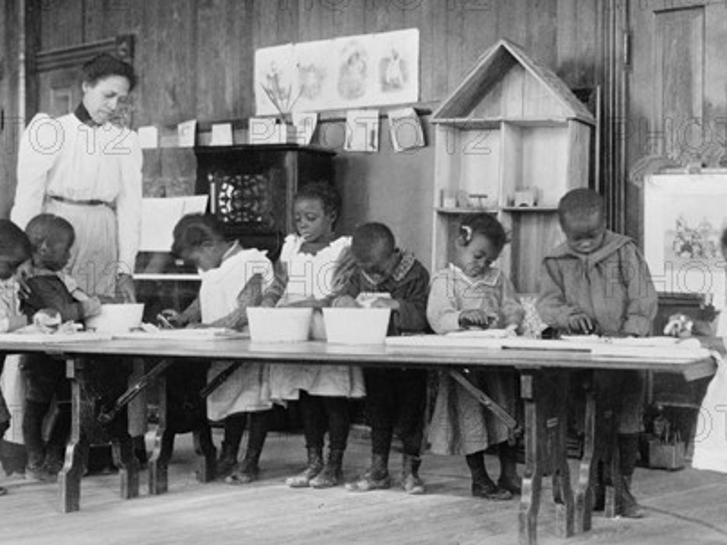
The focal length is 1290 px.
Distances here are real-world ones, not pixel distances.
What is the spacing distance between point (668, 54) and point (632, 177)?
62 cm

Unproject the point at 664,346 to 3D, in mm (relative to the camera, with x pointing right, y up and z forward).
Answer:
(926, -227, 3927)

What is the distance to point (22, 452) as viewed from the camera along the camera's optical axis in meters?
5.65

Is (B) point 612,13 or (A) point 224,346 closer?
(A) point 224,346

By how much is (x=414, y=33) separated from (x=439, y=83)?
1.13 feet

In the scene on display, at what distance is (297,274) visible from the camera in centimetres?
569

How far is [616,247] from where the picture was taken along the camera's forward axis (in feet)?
15.8

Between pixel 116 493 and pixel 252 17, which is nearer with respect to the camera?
pixel 116 493

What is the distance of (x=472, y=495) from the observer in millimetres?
5136

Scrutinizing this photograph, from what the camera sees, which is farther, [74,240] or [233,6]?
[233,6]

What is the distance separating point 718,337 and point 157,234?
448 cm

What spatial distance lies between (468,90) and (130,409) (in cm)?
238

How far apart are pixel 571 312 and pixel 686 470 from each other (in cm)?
153

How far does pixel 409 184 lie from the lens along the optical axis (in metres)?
7.00

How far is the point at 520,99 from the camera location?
647 centimetres

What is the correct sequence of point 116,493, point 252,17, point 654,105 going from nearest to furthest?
point 116,493, point 654,105, point 252,17

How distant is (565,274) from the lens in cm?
495

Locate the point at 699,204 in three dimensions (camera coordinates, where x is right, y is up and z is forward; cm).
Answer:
(157, 32, 595)

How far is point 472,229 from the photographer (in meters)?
5.15

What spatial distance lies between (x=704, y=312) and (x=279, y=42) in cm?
316

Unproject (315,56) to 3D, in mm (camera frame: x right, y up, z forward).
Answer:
(-281, 1270, 7540)

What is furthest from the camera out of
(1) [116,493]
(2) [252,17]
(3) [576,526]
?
(2) [252,17]

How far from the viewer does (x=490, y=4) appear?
22.2 feet
